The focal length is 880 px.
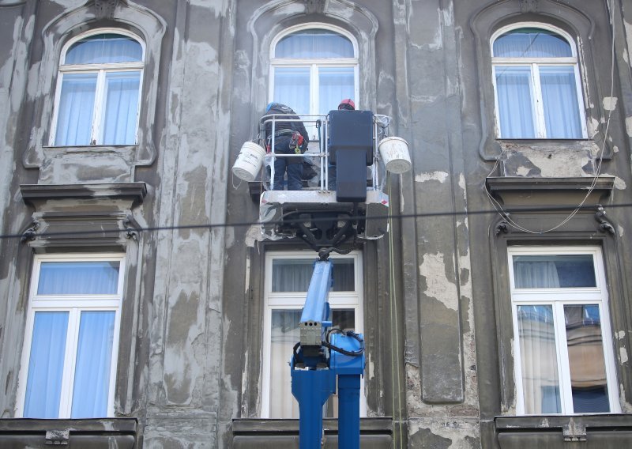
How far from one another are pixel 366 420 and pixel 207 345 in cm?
230

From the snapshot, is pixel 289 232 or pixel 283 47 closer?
pixel 289 232

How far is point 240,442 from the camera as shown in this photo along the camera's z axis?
36.6 feet

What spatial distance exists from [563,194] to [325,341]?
527cm

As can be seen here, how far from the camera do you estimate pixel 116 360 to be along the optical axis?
39.2 ft

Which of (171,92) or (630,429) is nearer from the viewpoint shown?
(630,429)

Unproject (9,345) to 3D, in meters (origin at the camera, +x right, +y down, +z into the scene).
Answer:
(-4.17, 1.65, 12.02)

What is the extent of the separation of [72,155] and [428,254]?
5.40m

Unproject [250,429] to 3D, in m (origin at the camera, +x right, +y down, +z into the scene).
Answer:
(-0.83, 2.59, 11.16)

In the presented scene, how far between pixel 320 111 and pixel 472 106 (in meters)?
2.31

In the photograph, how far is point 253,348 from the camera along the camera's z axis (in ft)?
38.5

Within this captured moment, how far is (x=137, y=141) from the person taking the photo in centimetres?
1307

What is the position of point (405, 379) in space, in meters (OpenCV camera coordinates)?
(1.15, 2.00, 11.34)

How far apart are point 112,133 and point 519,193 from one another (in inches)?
242

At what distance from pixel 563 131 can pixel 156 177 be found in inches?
240

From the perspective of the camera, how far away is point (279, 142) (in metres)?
11.1

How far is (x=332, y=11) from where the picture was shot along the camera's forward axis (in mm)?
13922

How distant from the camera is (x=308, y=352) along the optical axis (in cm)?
851

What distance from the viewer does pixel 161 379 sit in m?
11.4

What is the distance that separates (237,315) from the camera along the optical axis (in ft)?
38.8
